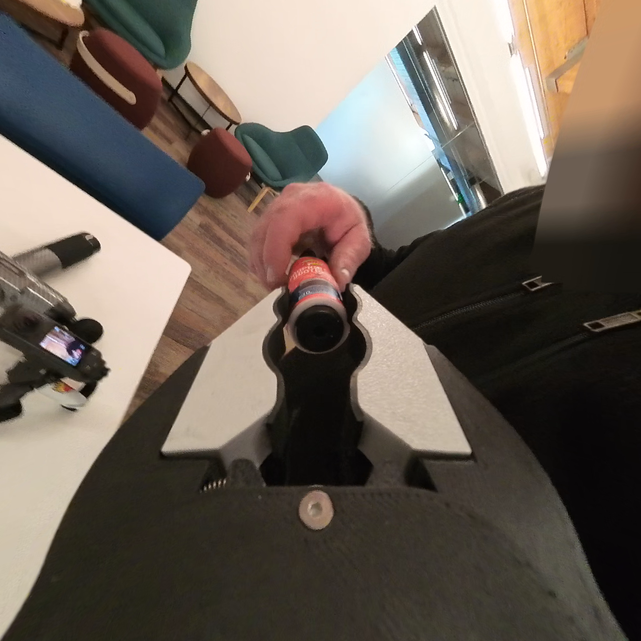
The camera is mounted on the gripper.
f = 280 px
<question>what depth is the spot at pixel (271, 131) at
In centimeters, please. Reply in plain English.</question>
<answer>From where the picture was taken, the spot at pixel (271, 131) is about 302.3cm away.</answer>
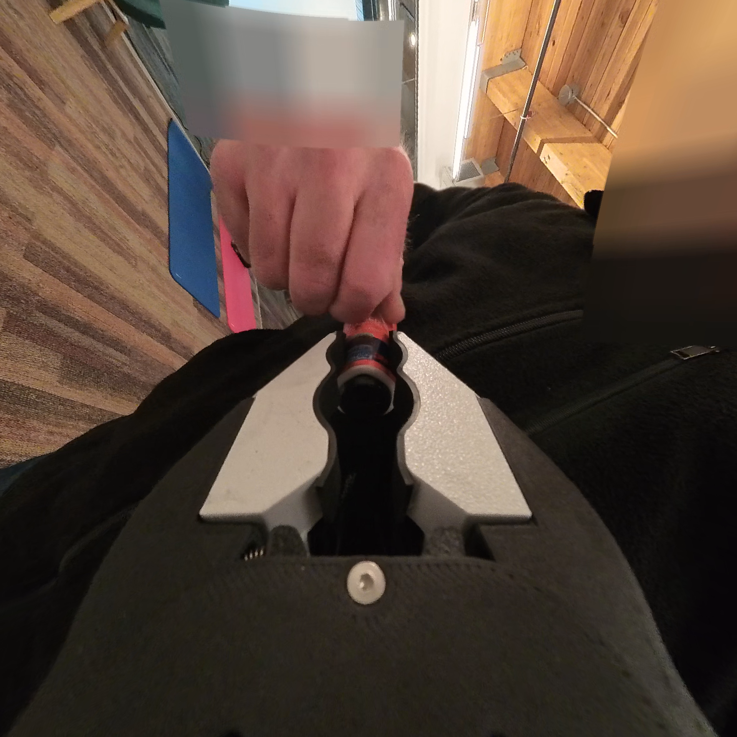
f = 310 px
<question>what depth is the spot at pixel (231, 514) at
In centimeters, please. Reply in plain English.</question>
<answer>From where the picture was taken, the spot at pixel (231, 514) is about 6.3cm away.</answer>
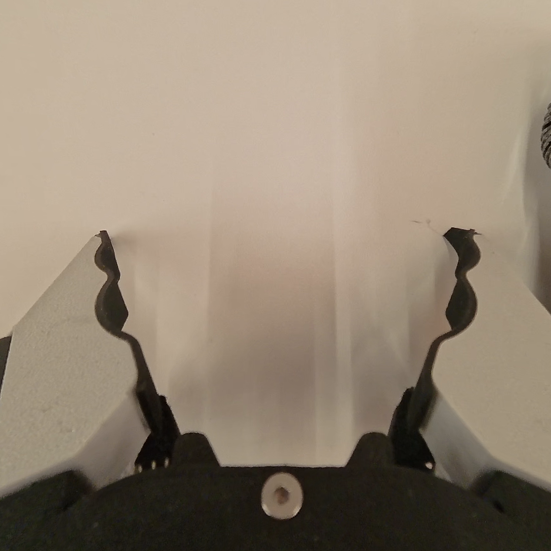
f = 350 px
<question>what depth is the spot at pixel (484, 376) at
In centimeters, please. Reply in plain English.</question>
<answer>From where the picture was taken, the spot at pixel (484, 376) is about 7.1cm away.</answer>
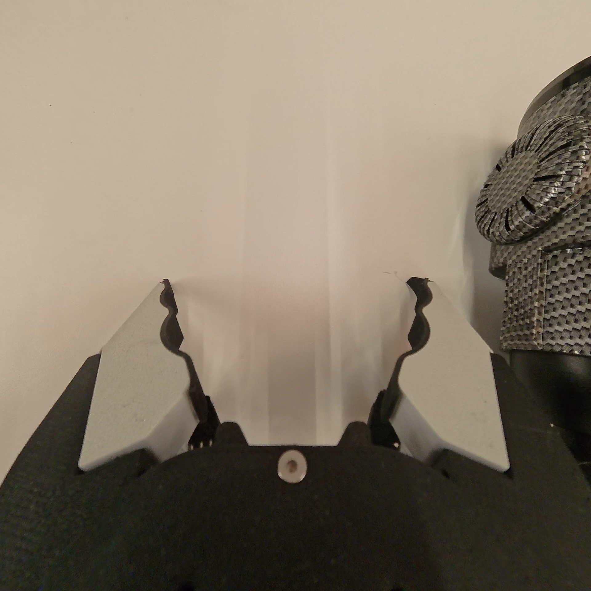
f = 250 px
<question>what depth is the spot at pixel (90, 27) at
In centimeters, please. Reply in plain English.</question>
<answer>From where the picture was taken, the spot at pixel (90, 27) is about 17.5cm away.</answer>
